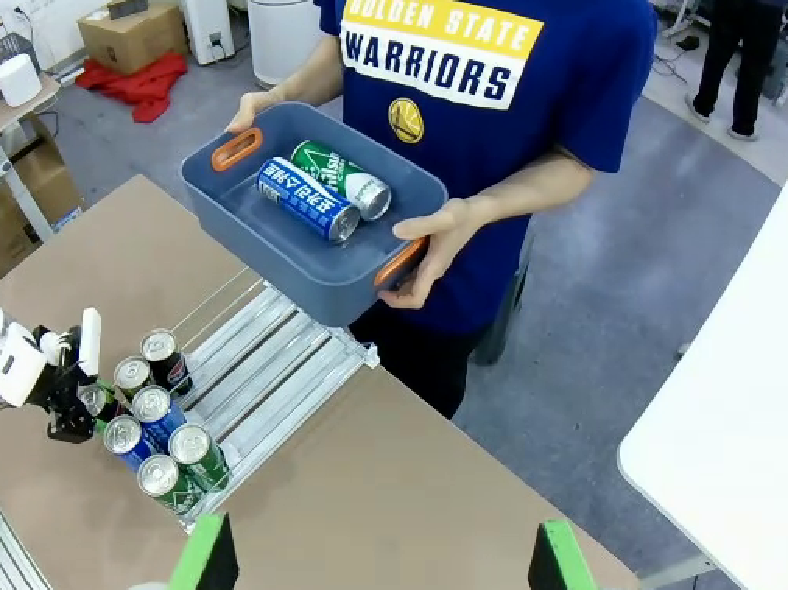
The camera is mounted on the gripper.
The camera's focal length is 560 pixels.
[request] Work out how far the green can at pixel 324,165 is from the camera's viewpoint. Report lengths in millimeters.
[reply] 651 millimeters
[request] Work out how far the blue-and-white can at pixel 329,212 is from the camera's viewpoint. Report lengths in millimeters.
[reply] 611 millimeters
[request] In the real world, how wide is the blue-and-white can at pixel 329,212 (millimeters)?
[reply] 47 millimeters
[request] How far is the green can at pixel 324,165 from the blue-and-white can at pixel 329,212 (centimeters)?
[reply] 8.4 centimeters
